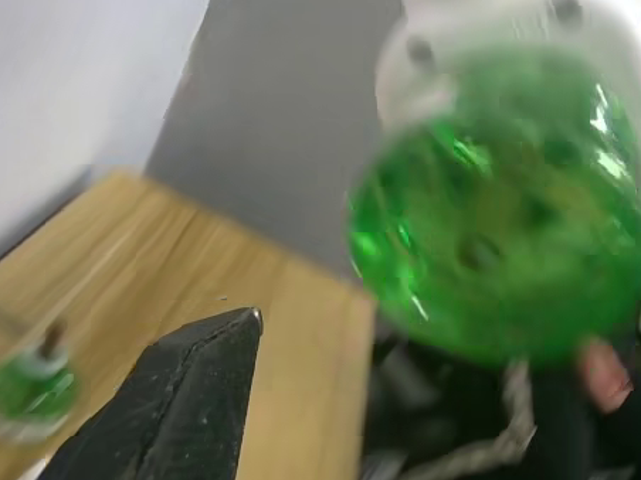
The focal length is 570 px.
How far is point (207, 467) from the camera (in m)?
0.07
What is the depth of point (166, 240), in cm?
47.1
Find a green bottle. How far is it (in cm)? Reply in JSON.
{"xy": [31, 394], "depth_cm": 29.1}
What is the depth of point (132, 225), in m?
0.47
